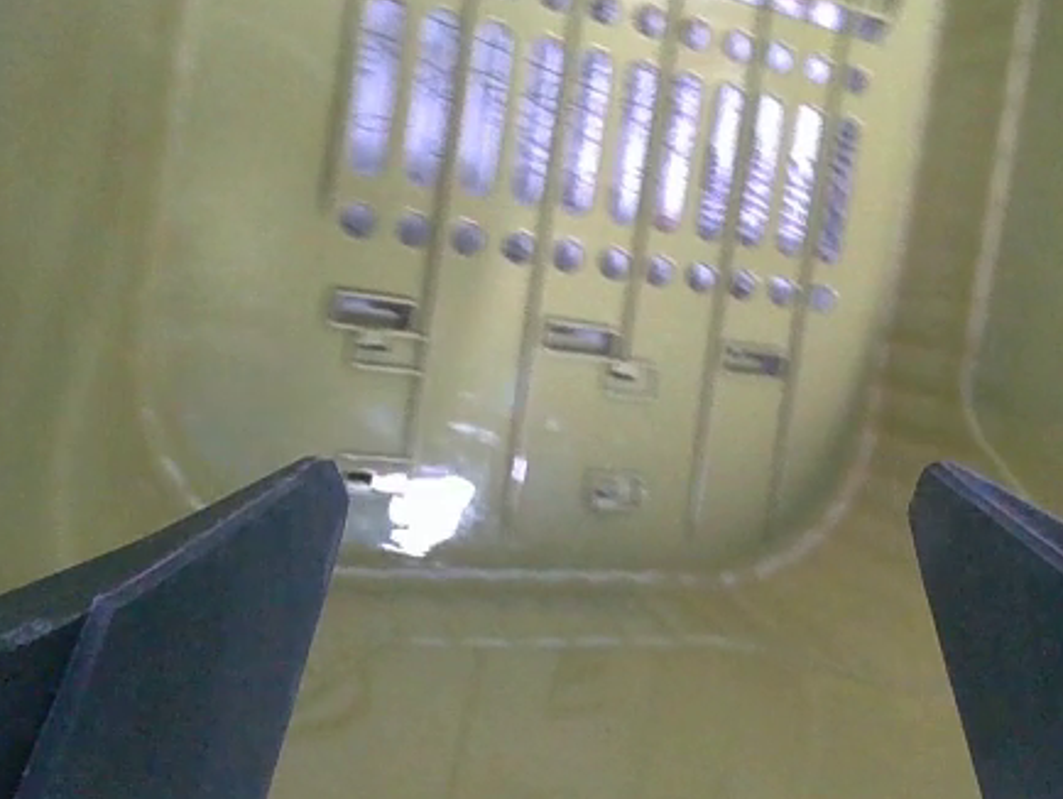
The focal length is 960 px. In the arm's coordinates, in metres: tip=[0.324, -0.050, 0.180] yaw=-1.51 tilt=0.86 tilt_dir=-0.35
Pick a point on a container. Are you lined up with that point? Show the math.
Container: pixel (645, 153)
Where the gripper would land if lowered vertically: (419, 371)
Error right in the picture: about 0.073 m
Error up in the picture: about 0.068 m
Picture right, in the arm's axes = (cos(yaw), sin(yaw)) = (cos(-1.51), sin(-1.51)) = (0.061, -0.998)
Picture up, in the arm's axes = (-sin(yaw), cos(yaw)) = (0.998, 0.061)
Move = error right * picture right + error up * picture up = 0.073 * (0.061, -0.998) + 0.068 * (0.998, 0.061) = (0.072, -0.069) m
New position = tip + move = (0.324, -0.050) + (0.072, -0.069) = (0.396, -0.119) m
Length of the move = sqrt(0.072^2 + (-0.069)^2) = 0.100 m
Lined up (within 0.02 m)? 0.100 >= 0.02, so no
